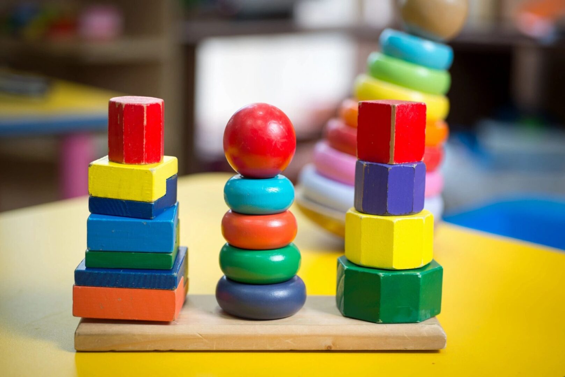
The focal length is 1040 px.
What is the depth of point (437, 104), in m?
0.98
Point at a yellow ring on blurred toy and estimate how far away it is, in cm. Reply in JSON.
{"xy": [400, 93], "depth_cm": 96.2}
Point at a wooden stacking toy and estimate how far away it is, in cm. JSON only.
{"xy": [132, 222], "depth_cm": 74.7}
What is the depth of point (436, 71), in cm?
98.3
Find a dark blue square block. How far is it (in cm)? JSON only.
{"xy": [134, 275], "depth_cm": 74.9}
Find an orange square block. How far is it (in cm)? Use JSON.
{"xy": [128, 302], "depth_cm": 75.0}
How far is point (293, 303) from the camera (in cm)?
77.0
